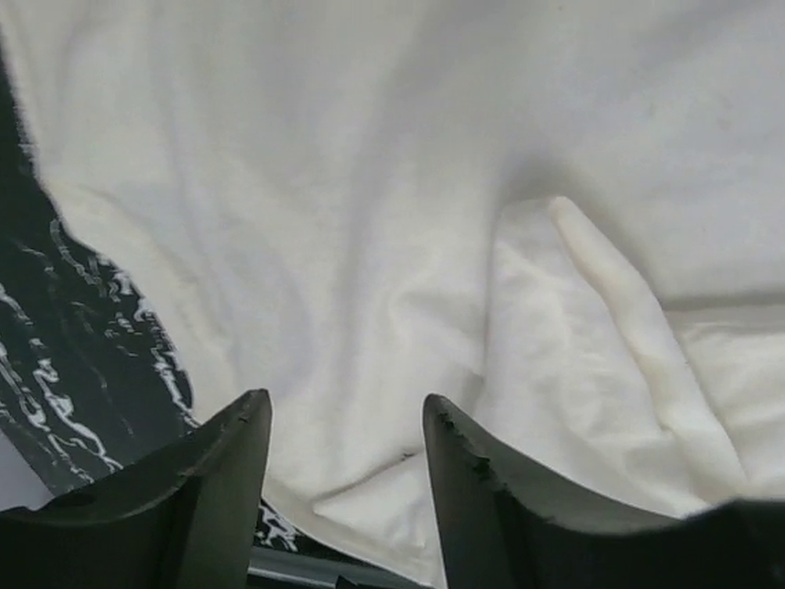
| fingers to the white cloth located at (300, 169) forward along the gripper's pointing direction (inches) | 4 |
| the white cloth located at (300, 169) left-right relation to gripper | left |
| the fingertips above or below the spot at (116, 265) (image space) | below |
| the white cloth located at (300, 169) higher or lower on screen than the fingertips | higher |
